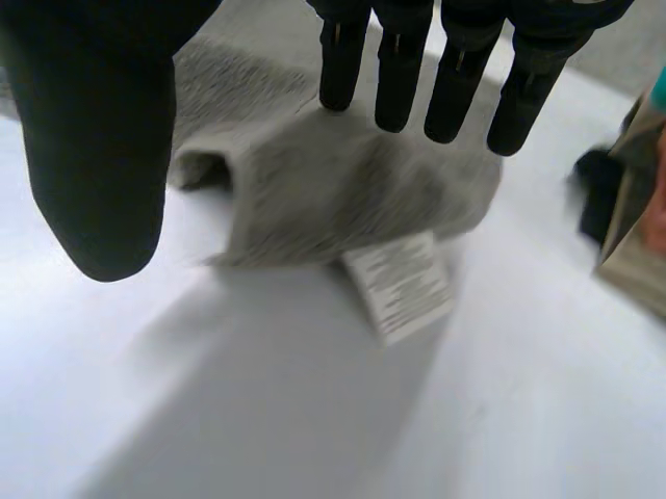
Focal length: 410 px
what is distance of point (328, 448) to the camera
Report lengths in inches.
It's roughly 5.4 in from the lens.

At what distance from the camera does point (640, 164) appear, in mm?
264 mm, roughly.

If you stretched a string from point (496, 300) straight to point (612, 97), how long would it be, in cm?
Around 50.1 cm.

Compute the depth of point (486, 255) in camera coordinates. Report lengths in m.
About 0.230 m.

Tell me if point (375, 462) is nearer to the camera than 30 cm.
Yes

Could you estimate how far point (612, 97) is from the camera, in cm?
54.4 cm.

